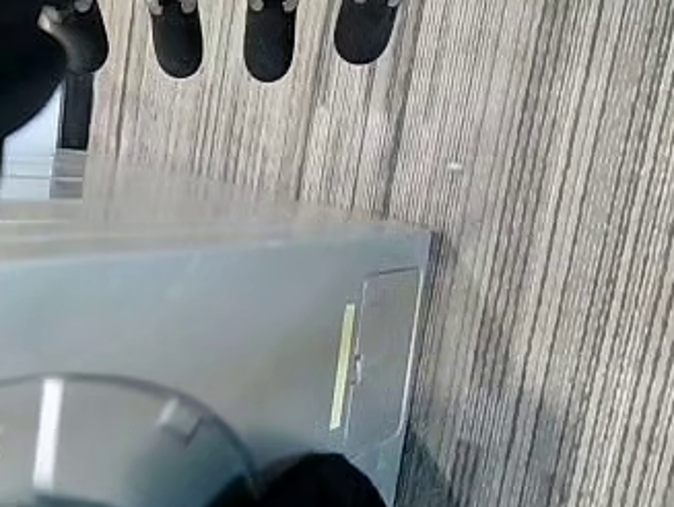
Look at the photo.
> Measure the straight-line distance from the spot at (273, 190) to the spot at (567, 297).
(a) 291 millimeters
(b) 595 millimeters
a
> From this vantage point, how far off is the spot at (194, 347)?
(a) 309 millimeters
(b) 667 millimeters
(c) 3115 millimeters
(d) 1442 millimeters
a
> Find the depth of the spot at (419, 283).
(a) 515 millimeters
(b) 1036 millimeters
(c) 4198 millimeters
(d) 2085 millimeters
a
> Not the pixel distance, the real one: how far is the spot at (642, 137) from the spot at (493, 190)?
(a) 102 millimeters
(b) 458 millimeters
(c) 217 millimeters
a
> What's the depth to the spot at (642, 137)?
(a) 796 millimeters
(b) 167 millimeters
(c) 282 millimeters
(d) 473 millimeters
d
> What's the distance from my viewpoint to the spot at (376, 118)?
(a) 1418 millimeters
(b) 910 millimeters
(c) 584 millimeters
(d) 375 millimeters
c
> I want to know how far the spot at (194, 347) is from the spot at (376, 118).
(a) 337 millimeters
(b) 84 millimeters
(c) 673 millimeters
(d) 168 millimeters
a
> Compared with the spot at (273, 190), is the spot at (567, 297) closer to the camera?
(a) Yes
(b) No
a
